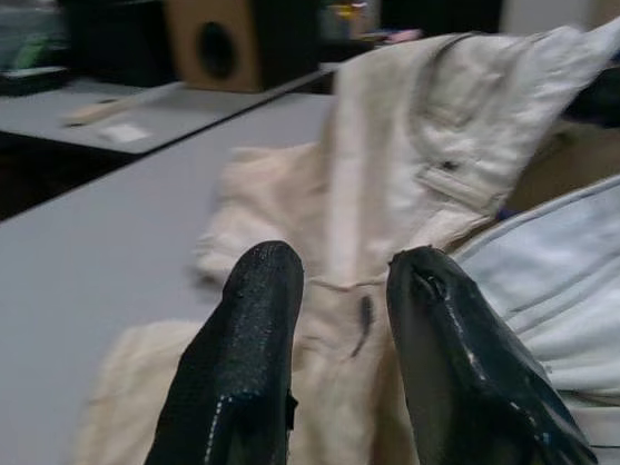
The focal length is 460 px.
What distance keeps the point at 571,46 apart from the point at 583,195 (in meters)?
0.138

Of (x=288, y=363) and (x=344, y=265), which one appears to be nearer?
(x=288, y=363)

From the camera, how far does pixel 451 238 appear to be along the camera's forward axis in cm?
24.2

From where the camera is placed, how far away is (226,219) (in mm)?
434

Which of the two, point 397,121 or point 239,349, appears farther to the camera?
point 397,121

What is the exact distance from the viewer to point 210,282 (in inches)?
14.68

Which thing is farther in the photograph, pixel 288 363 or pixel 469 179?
pixel 469 179

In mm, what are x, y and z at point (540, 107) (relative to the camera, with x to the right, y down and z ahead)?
(132, -72, 257)

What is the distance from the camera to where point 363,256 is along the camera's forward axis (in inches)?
10.86

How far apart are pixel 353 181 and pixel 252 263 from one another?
0.230 m

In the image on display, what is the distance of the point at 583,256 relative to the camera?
6.76 inches

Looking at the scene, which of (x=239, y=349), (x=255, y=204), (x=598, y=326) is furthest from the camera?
(x=255, y=204)

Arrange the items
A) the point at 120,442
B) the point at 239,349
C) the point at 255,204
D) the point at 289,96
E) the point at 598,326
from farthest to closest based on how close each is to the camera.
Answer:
1. the point at 289,96
2. the point at 255,204
3. the point at 120,442
4. the point at 598,326
5. the point at 239,349

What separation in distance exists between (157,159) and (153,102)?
1.012 feet

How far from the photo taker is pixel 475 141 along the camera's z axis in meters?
0.283

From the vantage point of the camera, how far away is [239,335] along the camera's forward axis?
0.065 metres

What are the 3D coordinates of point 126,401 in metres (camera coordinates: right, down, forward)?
(-0.112, 0.103, 0.274)

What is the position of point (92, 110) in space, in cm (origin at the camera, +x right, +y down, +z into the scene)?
(-40.2, -22.6, 83.0)

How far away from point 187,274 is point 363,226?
174mm

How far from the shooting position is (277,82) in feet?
3.102

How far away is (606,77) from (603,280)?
144 millimetres

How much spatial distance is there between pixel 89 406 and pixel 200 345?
0.826ft

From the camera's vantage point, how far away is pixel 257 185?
18.05 inches
